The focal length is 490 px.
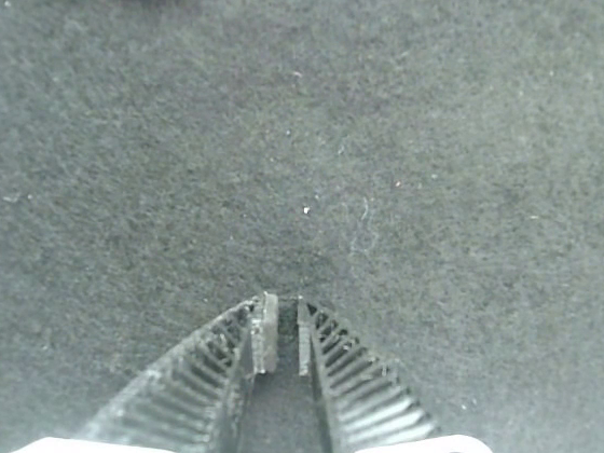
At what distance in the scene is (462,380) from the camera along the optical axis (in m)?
0.138

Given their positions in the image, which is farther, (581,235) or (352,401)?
(581,235)

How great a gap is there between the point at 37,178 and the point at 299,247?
0.238 ft

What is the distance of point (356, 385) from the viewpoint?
9.9cm

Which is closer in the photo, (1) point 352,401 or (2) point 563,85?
(1) point 352,401

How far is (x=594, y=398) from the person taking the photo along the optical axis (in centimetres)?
14.0

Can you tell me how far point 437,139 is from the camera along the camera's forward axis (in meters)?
0.136

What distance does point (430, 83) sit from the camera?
13.6cm

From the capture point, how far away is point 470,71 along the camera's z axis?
0.447 ft

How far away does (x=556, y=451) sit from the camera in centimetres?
14.1

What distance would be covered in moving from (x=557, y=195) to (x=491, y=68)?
0.040 meters

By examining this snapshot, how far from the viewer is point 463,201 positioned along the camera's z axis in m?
0.137

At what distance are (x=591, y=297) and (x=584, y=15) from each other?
78mm

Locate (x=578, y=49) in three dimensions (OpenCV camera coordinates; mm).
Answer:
(76, -49, 137)

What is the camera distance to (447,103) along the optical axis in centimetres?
13.6

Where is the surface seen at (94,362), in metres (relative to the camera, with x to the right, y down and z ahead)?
(-0.056, 0.037, 0.132)

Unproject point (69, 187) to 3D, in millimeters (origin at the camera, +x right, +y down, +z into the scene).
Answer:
(-62, -11, 131)

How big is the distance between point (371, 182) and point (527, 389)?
7.3 centimetres

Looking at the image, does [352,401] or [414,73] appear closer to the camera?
[352,401]

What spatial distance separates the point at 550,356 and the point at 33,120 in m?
0.156

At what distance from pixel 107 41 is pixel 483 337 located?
0.130m
